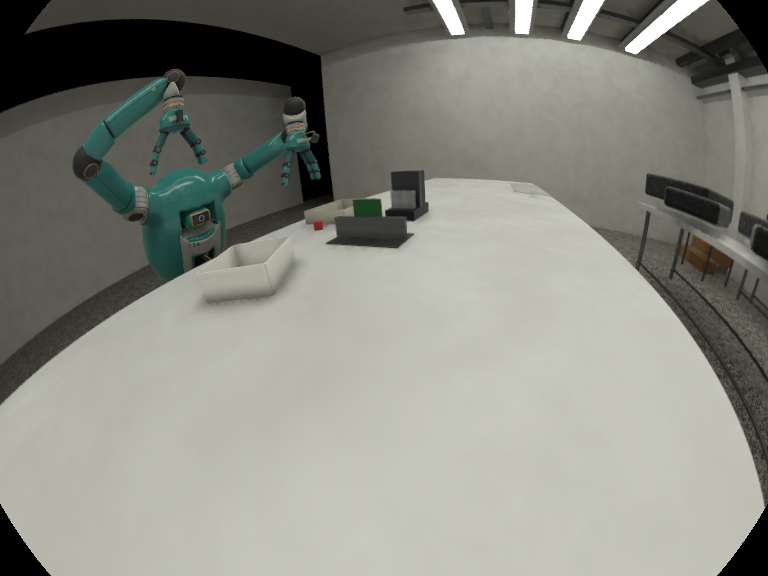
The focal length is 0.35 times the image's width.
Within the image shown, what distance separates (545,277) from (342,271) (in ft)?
1.225

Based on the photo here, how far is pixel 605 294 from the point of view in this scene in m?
0.336

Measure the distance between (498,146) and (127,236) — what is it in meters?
7.515

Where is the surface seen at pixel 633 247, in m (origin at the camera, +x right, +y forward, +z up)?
(3.980, 2.871, 0.646)

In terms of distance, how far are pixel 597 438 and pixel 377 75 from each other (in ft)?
20.291

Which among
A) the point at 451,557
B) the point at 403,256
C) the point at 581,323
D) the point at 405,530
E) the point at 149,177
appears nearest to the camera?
the point at 451,557

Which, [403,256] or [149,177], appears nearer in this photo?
[403,256]

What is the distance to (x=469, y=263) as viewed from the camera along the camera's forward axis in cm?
48.5

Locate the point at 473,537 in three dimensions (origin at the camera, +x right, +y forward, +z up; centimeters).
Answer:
(5.5, 10.5, -15.4)

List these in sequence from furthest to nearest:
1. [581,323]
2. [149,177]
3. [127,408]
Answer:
[149,177], [581,323], [127,408]

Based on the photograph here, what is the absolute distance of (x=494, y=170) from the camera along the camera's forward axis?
438.0 cm

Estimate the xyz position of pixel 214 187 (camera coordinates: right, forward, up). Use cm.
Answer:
(-67.7, 85.8, 40.1)

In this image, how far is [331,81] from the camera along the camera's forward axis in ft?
15.423

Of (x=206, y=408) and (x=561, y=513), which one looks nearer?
(x=561, y=513)

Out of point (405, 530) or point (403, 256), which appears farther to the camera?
point (403, 256)

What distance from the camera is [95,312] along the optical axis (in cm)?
224.3

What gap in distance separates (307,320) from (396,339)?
129mm

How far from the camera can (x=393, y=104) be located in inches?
177.92

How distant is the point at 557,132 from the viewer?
3509mm

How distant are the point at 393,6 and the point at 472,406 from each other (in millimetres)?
5370

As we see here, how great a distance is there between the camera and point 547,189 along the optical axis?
160.78 inches

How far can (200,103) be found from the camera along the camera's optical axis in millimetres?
4207

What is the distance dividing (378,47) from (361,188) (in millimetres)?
3322
